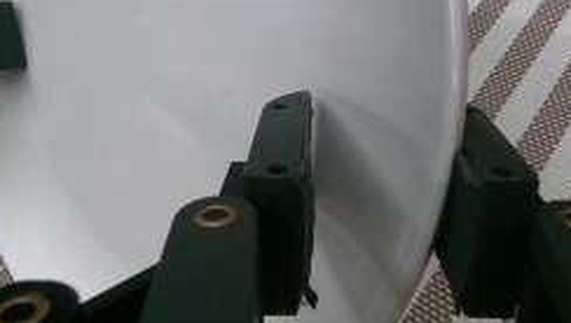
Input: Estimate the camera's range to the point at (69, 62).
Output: 0.175 m
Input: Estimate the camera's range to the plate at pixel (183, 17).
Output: 0.130 m
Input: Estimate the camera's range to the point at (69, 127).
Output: 0.181 m
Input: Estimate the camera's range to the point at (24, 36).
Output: 0.186 m
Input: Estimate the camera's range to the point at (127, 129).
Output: 0.162 m
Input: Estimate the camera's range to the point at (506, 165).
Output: 0.072 m
